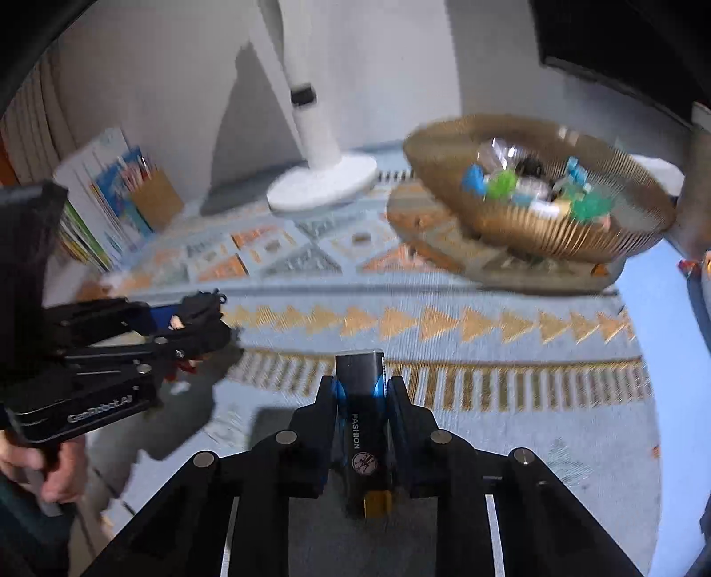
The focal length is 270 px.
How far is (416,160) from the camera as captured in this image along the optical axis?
0.179m

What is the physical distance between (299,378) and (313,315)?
0.171 ft

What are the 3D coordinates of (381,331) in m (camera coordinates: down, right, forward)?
(0.011, 0.015, 0.180)

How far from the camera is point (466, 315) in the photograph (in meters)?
0.171

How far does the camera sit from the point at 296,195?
1.020ft

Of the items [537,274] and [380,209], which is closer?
[537,274]

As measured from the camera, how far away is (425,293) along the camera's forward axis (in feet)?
0.627

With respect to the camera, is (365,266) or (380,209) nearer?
(365,266)

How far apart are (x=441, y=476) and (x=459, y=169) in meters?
0.304

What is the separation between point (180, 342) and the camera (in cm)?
12.5

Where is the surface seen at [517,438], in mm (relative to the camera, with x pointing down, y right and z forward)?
(65, 84, 116)

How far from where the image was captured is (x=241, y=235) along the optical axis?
1.046 ft

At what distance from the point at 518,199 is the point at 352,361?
0.726 ft

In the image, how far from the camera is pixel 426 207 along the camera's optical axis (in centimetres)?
26.0

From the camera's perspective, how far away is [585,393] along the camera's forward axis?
4.53 inches

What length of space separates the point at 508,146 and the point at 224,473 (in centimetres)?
35.6

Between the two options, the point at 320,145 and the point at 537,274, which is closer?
the point at 537,274

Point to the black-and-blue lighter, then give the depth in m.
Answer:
[361,421], 0.105 m
